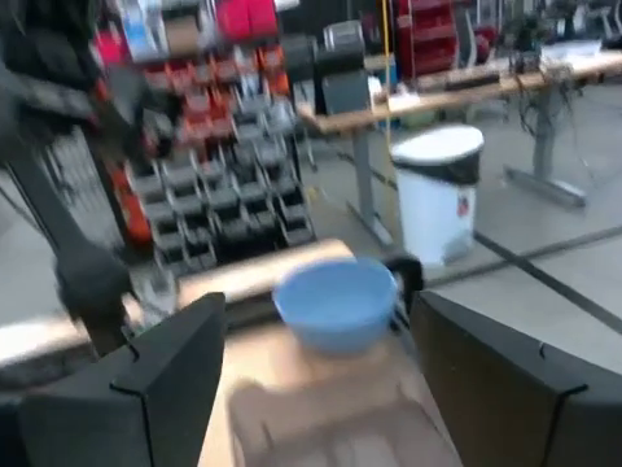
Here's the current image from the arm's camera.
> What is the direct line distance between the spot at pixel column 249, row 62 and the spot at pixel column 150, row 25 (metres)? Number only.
0.47
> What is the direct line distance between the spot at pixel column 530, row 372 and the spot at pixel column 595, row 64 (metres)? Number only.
2.76
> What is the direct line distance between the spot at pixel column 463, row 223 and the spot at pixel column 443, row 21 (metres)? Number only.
2.99
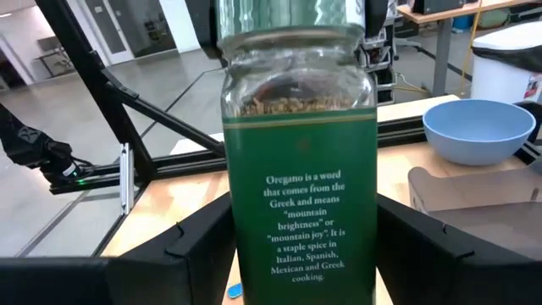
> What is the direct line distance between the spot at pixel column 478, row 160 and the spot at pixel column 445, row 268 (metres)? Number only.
0.46
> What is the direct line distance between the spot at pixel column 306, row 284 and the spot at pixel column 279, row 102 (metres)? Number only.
0.05
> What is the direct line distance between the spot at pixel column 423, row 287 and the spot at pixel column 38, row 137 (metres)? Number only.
0.79
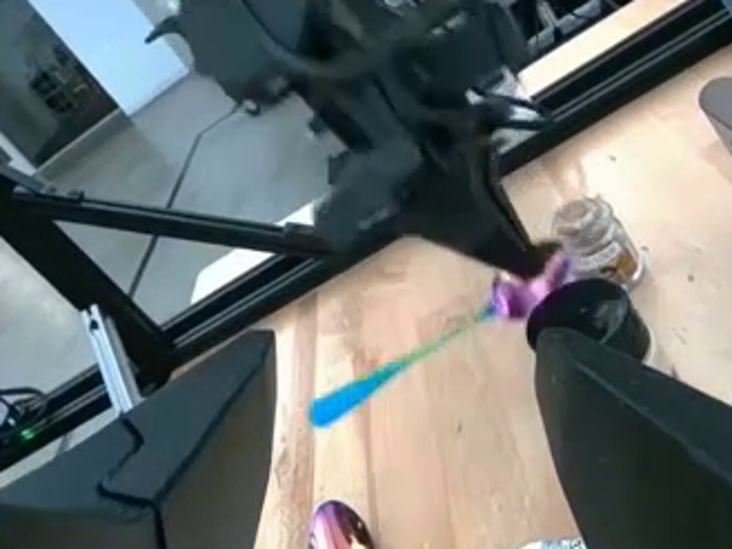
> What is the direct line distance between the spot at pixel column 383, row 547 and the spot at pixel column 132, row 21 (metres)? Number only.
5.11
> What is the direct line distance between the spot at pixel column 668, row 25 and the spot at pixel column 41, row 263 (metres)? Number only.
0.60
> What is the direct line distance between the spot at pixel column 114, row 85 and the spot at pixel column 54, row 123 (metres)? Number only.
0.50
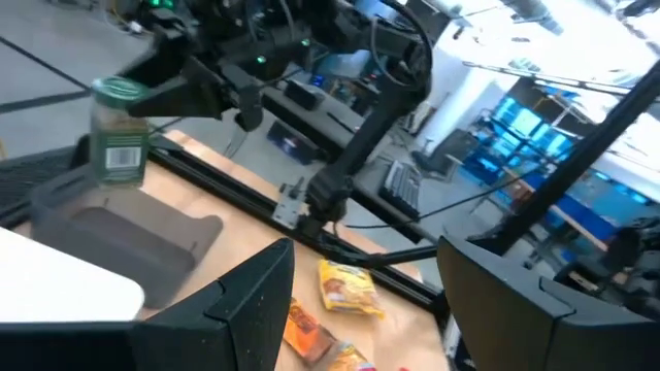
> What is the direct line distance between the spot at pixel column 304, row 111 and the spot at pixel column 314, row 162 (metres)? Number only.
2.44
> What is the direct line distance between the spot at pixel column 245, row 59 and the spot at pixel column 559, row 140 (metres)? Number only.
5.08
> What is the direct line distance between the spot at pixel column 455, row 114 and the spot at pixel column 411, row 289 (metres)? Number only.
4.58
